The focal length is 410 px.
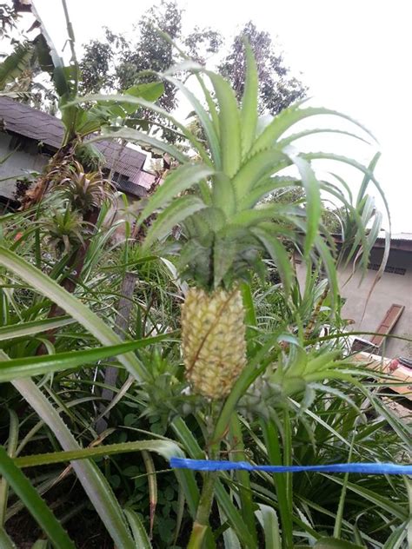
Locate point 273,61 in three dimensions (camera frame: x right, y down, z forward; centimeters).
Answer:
(346, -1095, 2092)

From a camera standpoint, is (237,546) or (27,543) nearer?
(237,546)

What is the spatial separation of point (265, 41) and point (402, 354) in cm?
1678

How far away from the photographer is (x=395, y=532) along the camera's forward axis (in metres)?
1.14

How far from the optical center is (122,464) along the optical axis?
1.64 metres

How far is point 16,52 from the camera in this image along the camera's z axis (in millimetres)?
4289

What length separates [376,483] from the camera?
174cm

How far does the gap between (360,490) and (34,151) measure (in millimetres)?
14973

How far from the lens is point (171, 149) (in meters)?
0.74

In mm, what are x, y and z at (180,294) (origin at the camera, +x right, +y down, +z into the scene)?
(-175, 139, 2783)

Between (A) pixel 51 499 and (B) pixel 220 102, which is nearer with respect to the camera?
(B) pixel 220 102

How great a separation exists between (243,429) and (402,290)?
11.3 m

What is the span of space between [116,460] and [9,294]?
0.83 meters

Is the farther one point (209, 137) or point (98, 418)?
point (98, 418)

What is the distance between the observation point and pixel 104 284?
2873 millimetres

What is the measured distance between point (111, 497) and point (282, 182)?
0.81 m

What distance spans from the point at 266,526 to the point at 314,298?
171 cm

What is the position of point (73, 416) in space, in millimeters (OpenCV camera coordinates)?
(-487, 522, 1496)

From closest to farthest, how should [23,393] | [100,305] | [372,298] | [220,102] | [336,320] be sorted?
[220,102]
[23,393]
[336,320]
[100,305]
[372,298]

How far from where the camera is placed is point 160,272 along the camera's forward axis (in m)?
3.44

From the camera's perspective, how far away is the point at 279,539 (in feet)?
3.51

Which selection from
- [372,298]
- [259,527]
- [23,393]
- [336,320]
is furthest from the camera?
[372,298]

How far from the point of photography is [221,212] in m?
0.70
